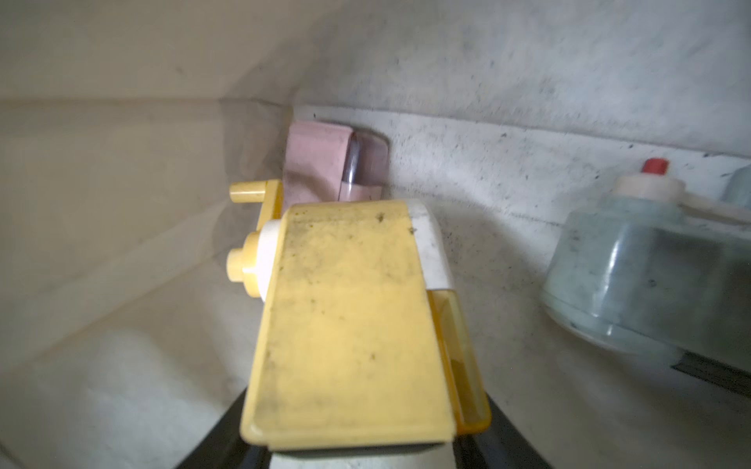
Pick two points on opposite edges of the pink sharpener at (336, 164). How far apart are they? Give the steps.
Actual size: about 8.0 cm
Opposite edges: (283, 166), (389, 164)
Size in the image = sqrt((389 - 283)^2 + (166 - 164)^2) = 106 px
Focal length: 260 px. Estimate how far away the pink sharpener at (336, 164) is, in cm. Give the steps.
Depth = focal length * actual size / size in the image = 260 * 8.0 / 106 = 19.6 cm
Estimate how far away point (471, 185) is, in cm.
19.1
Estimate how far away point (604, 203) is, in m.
0.14
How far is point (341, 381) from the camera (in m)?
0.06
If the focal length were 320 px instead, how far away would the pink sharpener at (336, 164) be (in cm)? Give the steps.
Depth = focal length * actual size / size in the image = 320 * 8.0 / 106 = 24.2 cm
